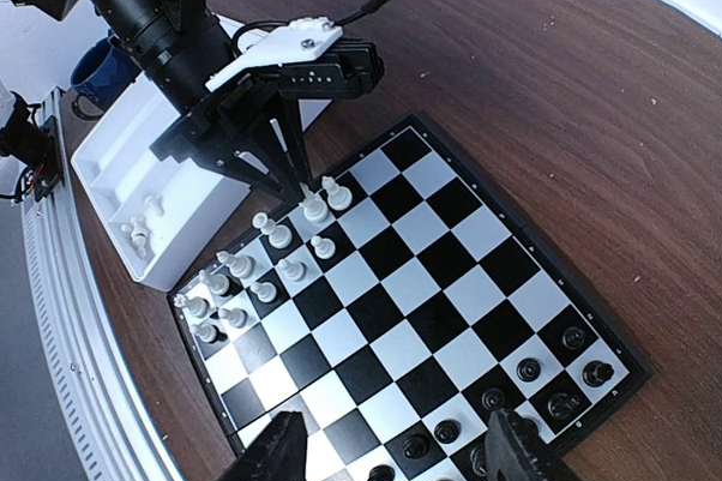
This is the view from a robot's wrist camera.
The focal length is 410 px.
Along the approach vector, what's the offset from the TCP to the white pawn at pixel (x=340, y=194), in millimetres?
236 mm
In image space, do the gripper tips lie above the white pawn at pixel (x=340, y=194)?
no
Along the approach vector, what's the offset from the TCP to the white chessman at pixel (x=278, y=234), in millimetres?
222 mm
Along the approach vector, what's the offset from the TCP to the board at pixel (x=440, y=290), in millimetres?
171 mm
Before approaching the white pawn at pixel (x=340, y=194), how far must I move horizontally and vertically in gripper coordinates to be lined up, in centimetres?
left 4.2 cm; down 2.5 cm
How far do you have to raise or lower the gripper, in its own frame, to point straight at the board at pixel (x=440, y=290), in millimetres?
down 71 mm
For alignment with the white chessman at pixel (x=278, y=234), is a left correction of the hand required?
yes
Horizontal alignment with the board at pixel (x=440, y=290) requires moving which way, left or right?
right
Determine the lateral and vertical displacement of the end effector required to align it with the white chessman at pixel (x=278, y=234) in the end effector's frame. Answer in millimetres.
left 91 mm; down 53 mm
